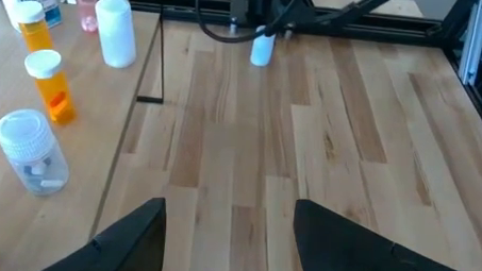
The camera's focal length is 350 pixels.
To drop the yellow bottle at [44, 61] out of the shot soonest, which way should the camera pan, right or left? right
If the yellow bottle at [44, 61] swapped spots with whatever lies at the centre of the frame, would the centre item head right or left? left
